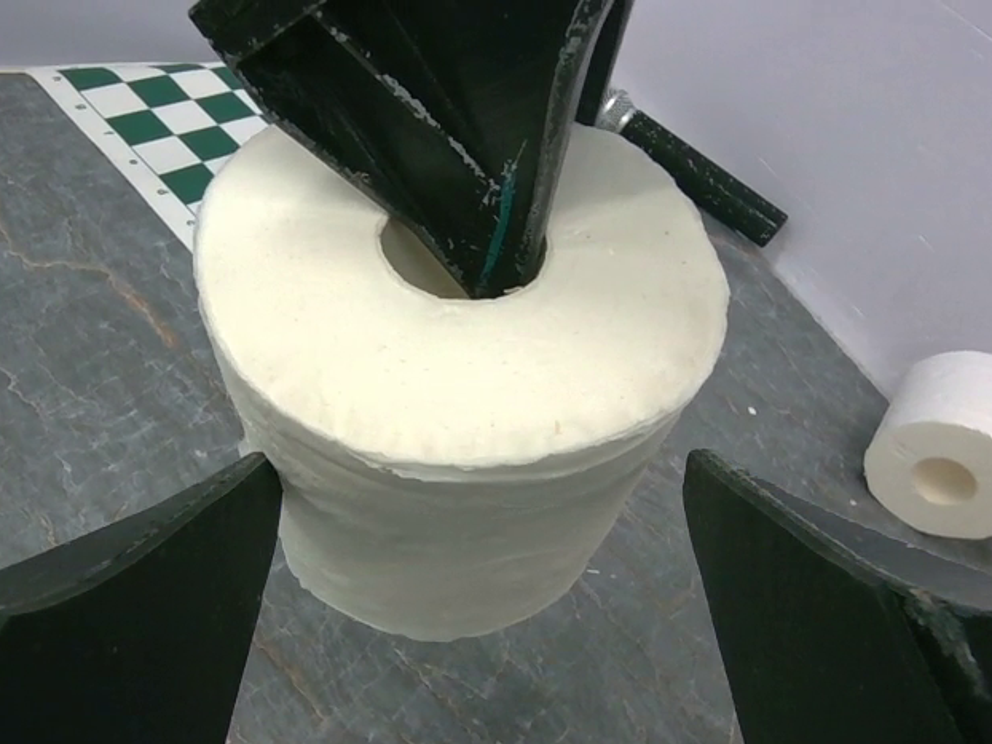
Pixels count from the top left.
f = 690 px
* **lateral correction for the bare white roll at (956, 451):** right
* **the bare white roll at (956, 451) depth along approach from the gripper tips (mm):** 177
